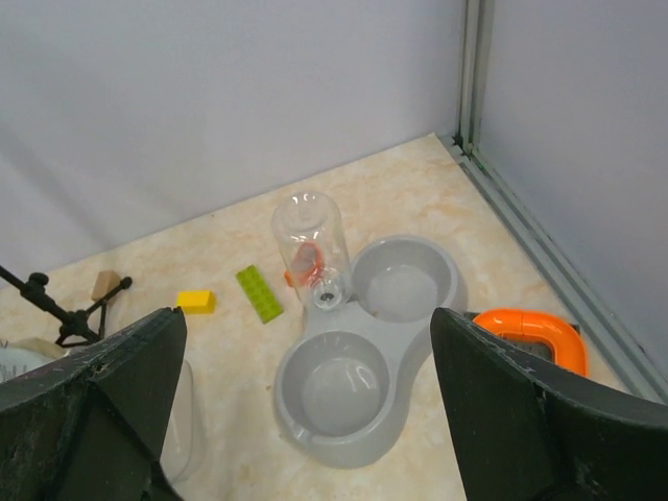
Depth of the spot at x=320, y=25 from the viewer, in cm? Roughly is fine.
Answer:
60 cm.
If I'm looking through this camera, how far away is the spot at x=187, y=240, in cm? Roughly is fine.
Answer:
74 cm.
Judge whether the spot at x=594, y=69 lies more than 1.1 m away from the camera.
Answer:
No.
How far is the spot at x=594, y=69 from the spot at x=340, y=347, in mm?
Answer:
411 mm.
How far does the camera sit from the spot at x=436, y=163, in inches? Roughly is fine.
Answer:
29 in.
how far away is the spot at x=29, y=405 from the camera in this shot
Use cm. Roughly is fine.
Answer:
7 cm.
